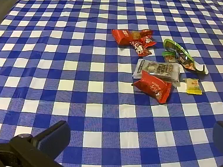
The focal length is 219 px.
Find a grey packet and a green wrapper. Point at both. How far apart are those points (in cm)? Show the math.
Grey packet: pixel (157, 70), depth: about 40.8 cm
Green wrapper: pixel (180, 54), depth: about 45.1 cm
Difference in the image plane: about 6.1 cm
Depth difference = 45.1 - 40.8 = 4.3 cm
Total distance = sqrt(difference in the image plane^2 + depth difference^2) = sqrt(6.1^2 + 4.3^2) = 7.5 cm
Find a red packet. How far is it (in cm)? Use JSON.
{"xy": [153, 87], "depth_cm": 36.7}
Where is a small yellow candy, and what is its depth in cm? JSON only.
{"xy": [194, 86], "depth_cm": 39.8}
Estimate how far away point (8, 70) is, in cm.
37.7
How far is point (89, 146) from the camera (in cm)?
29.1
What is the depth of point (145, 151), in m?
0.295
